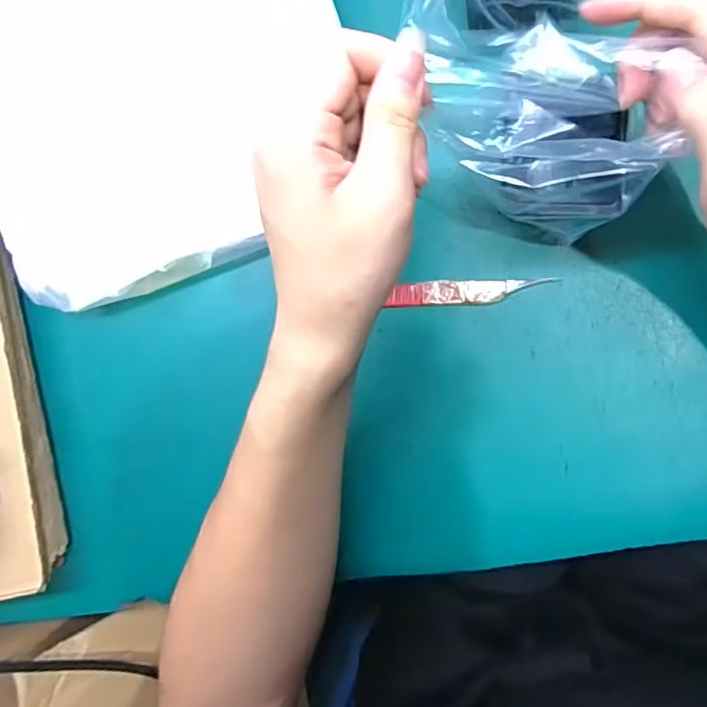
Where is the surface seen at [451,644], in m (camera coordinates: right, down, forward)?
(0.074, 0.198, 0.421)

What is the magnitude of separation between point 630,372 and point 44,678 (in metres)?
0.41

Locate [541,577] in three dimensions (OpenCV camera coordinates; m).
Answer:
(0.144, 0.163, 0.432)

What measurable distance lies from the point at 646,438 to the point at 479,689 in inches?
8.10

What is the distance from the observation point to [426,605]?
437 millimetres

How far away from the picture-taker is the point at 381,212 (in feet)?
0.65

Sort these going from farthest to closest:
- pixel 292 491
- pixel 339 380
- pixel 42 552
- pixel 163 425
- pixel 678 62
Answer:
1. pixel 163 425
2. pixel 42 552
3. pixel 292 491
4. pixel 339 380
5. pixel 678 62

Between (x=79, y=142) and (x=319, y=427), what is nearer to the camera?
(x=319, y=427)

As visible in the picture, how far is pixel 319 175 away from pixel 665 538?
0.29 meters

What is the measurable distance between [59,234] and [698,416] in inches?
16.04

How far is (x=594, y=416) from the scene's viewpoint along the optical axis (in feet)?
1.08

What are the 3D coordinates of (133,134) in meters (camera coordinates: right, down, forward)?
(-0.152, -0.158, 0.409)

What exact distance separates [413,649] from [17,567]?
0.25m

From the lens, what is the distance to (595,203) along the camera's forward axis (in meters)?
0.24

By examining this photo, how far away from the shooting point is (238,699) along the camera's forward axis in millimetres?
324

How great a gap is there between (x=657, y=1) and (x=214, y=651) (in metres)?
0.35

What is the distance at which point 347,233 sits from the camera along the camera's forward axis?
0.661 feet

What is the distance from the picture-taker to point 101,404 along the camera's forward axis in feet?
1.32

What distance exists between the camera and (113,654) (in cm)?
44.6

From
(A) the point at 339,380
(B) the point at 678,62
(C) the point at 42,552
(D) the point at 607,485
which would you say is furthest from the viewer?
(C) the point at 42,552

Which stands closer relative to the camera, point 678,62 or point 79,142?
point 678,62

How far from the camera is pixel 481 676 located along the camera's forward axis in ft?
1.34

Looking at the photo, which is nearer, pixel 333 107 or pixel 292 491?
pixel 333 107
